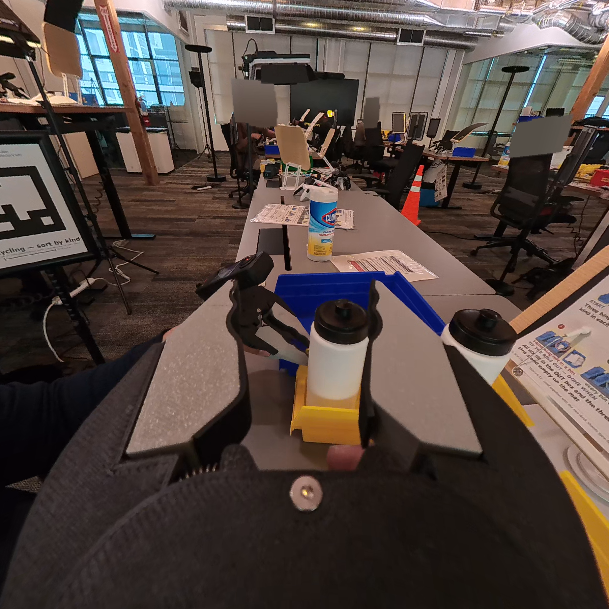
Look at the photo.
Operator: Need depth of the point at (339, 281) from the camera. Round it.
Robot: 64 centimeters
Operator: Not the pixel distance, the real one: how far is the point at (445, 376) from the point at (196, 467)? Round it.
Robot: 7 centimeters
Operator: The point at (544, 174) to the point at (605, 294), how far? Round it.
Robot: 259 centimeters
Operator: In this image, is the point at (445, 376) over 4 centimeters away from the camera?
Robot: yep
